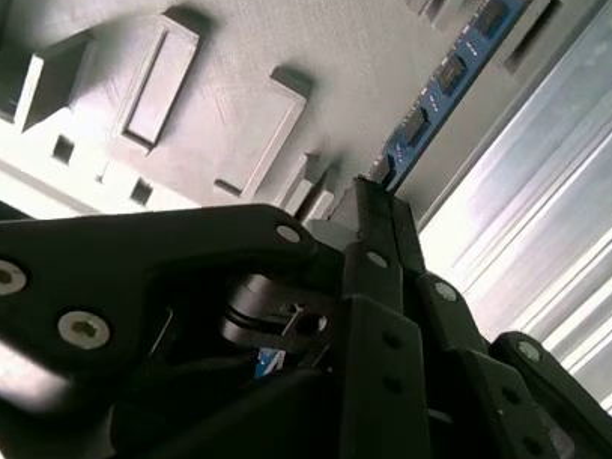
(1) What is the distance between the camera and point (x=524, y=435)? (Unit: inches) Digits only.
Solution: 3.4
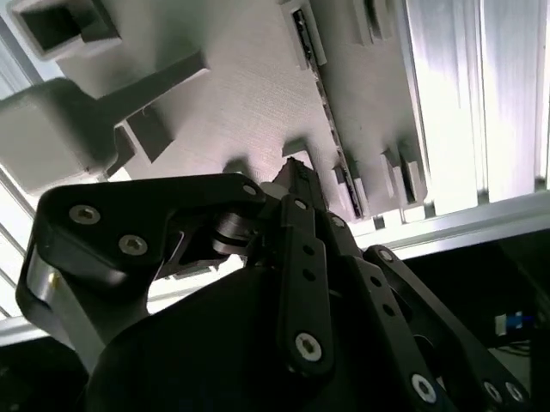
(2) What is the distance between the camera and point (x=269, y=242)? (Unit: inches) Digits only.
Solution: 4.4
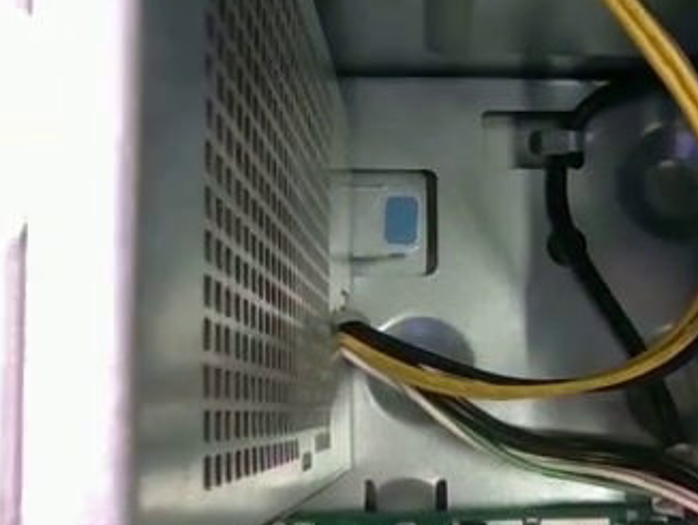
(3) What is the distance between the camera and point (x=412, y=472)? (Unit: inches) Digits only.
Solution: 8.0
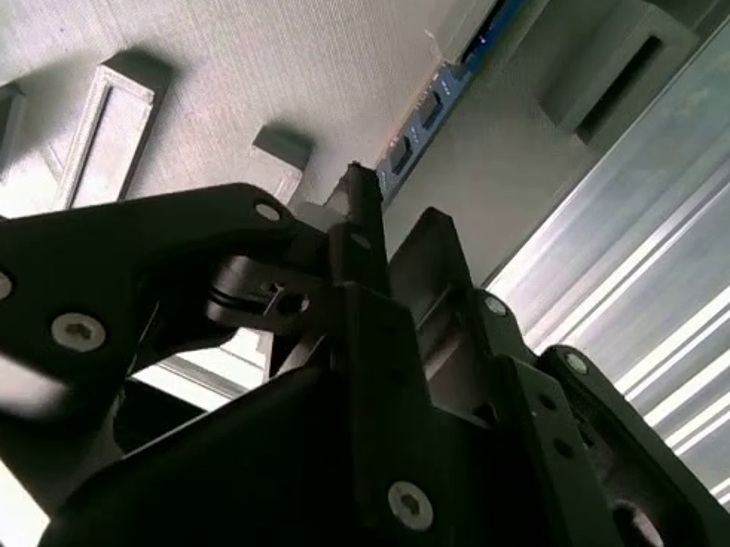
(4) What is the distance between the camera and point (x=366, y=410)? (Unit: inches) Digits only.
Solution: 3.1
